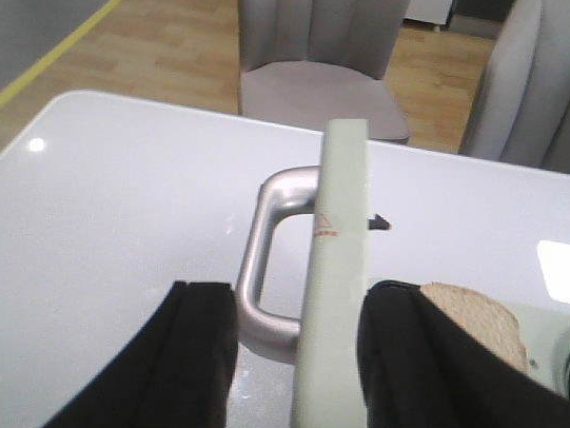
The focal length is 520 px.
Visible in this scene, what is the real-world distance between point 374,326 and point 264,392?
39.9 cm

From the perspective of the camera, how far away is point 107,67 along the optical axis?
7.900 feet

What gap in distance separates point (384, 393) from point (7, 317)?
0.50 metres

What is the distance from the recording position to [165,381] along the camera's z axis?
3.16 inches

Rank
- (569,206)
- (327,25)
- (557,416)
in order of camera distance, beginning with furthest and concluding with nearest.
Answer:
(327,25) → (569,206) → (557,416)

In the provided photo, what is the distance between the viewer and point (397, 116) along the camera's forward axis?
1.45m

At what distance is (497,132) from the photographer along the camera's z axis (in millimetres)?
1169

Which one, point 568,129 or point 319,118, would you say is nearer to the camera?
point 568,129

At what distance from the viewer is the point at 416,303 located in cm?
10.4

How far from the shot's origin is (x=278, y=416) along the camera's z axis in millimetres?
456

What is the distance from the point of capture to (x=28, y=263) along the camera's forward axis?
0.54 meters

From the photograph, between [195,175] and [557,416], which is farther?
[195,175]

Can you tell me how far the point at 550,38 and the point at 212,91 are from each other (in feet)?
5.15

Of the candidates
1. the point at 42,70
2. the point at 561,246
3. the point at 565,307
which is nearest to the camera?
the point at 565,307

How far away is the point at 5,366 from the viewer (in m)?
0.46

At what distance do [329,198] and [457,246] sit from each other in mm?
384

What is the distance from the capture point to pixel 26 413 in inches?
17.06

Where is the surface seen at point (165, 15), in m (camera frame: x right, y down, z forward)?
(-0.668, -1.117, 2.908)

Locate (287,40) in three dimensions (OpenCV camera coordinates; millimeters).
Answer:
(6, -525, 1552)

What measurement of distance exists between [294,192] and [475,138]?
3.099 feet

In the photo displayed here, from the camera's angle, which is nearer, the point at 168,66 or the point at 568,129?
the point at 568,129

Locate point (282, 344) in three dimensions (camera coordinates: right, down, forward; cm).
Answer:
(-0.1, 6.3, 25.3)

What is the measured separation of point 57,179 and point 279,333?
1.587 ft
